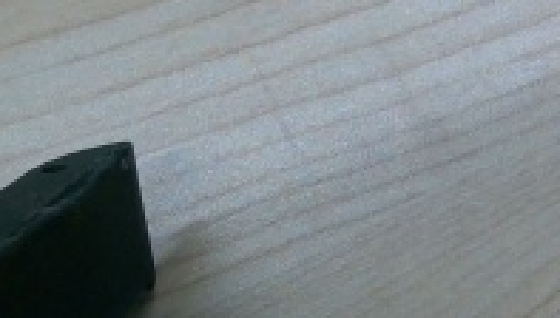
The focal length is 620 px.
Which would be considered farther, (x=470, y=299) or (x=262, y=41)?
(x=262, y=41)

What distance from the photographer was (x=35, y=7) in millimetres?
127

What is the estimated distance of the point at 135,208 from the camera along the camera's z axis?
0.280 ft

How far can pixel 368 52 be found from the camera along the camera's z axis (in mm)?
112

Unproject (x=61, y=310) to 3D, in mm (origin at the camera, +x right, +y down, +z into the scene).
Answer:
(-22, 16, 70)

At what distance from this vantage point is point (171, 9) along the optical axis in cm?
12.3

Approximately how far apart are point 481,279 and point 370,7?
0.180 ft

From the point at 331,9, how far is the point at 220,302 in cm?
5.7

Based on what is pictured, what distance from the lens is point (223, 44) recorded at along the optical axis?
0.118 meters

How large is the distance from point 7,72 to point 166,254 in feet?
0.153

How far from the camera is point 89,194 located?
0.077 meters

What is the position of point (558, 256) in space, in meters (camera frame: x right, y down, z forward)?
(0.044, 0.016, 0.092)

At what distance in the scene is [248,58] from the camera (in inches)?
4.55

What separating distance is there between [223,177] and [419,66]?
3.9cm

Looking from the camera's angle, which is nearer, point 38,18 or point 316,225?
point 316,225

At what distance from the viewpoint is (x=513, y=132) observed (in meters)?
0.101

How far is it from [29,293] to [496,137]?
0.237 ft

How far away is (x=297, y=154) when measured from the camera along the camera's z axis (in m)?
0.106

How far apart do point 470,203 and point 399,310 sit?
0.021m

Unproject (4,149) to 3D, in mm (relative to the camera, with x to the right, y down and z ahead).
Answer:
(-45, -1, 116)
